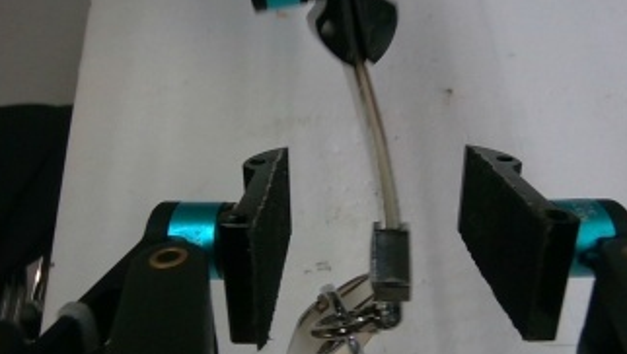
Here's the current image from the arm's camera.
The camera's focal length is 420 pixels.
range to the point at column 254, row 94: 0.29 meters
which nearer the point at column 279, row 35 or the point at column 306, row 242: The point at column 306, row 242
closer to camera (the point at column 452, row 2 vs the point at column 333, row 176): The point at column 333, row 176
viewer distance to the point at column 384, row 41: 0.11 meters
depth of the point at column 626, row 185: 0.26 meters
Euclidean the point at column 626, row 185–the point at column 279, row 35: 0.25 meters
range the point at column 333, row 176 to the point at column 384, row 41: 0.16 meters
